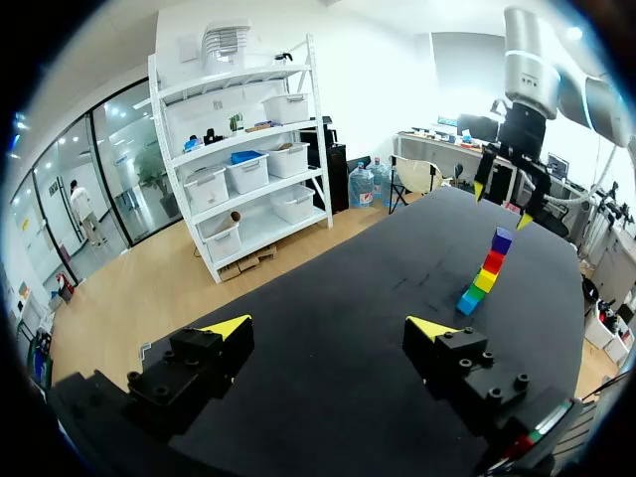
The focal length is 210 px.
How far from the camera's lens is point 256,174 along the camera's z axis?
4.273 ft

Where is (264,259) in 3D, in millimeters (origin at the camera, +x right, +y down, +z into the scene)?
(-496, 134, 1610)

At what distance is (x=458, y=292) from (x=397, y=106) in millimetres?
2879

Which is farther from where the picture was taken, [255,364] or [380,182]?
[380,182]

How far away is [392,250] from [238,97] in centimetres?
172.0

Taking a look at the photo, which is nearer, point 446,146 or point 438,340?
point 438,340

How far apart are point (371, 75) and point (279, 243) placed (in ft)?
7.48

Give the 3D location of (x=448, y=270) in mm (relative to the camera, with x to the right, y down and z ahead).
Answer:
(265, 61, 400)

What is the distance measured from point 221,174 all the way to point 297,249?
33.10 inches

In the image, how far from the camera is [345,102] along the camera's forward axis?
193.7cm

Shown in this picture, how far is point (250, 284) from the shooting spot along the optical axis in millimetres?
1403

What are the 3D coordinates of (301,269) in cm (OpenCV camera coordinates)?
(-5.5, 5.8, 44.8)

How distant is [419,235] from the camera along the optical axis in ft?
1.70

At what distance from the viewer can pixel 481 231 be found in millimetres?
506

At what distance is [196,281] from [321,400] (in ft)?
5.29

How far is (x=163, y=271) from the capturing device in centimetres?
154.5

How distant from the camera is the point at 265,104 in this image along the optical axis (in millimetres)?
1284

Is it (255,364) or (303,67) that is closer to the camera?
(255,364)

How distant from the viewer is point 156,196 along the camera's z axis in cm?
210.4

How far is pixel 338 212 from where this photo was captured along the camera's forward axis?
2104mm

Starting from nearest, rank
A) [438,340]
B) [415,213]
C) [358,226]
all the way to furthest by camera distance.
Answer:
[438,340] < [415,213] < [358,226]

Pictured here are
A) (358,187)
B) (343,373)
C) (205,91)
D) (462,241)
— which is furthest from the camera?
(358,187)

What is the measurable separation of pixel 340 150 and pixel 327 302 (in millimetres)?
1700
